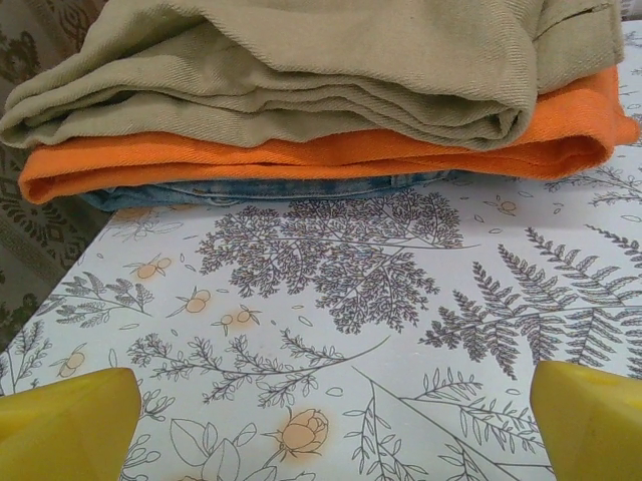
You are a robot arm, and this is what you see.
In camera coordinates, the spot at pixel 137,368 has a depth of 19.1 cm.
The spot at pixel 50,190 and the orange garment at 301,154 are 16.3 cm apart.
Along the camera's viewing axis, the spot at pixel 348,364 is 17.3 cm out.
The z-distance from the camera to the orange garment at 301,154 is 21.2 cm.
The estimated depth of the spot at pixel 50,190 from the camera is 24.3 cm.
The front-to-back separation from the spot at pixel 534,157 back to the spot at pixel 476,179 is 5.2 cm.
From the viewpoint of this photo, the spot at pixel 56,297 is 23.4 cm away.
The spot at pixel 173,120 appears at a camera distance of 20.5 cm.
